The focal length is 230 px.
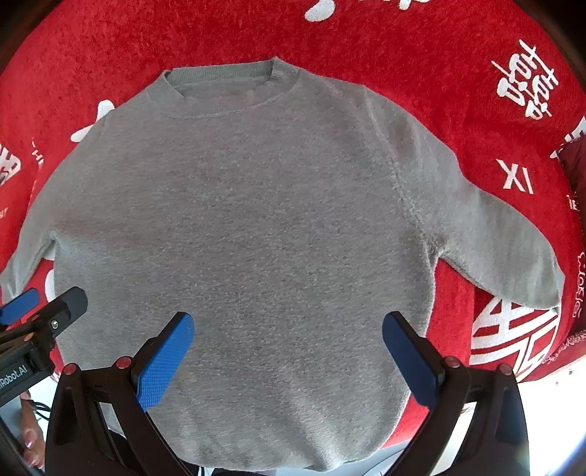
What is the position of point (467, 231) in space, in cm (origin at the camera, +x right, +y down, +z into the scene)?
(19.5, -2.0, 18.7)

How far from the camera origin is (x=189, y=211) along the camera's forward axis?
0.581ft

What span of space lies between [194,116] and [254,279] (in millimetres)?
177

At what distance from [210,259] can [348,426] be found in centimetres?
19.5

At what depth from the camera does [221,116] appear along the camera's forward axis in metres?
0.190

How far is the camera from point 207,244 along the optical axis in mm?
172

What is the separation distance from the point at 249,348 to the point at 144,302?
0.102 m

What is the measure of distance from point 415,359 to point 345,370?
4.20 inches

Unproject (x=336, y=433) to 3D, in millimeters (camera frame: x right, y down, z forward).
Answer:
(45, 173, 156)

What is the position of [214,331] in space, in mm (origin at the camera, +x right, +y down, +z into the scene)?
(-57, 64, 161)

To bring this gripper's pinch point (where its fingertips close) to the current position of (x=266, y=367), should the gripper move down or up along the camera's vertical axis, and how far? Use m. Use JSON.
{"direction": "down", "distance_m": 0.055}

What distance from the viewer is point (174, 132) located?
188 millimetres

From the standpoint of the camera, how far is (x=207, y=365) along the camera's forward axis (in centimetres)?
15.8

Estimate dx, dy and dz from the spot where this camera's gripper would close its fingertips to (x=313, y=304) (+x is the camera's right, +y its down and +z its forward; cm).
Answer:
(1.8, 0.5, 3.6)

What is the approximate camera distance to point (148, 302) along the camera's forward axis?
16.6cm

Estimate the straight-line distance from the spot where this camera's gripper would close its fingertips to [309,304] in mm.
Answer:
39

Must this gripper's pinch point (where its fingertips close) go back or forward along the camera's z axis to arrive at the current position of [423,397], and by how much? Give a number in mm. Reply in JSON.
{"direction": "back", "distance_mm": 72}

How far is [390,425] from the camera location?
0.157 m

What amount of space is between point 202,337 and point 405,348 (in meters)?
0.145

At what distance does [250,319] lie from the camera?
0.163 metres

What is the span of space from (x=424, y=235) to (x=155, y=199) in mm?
248

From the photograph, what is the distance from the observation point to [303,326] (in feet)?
0.536
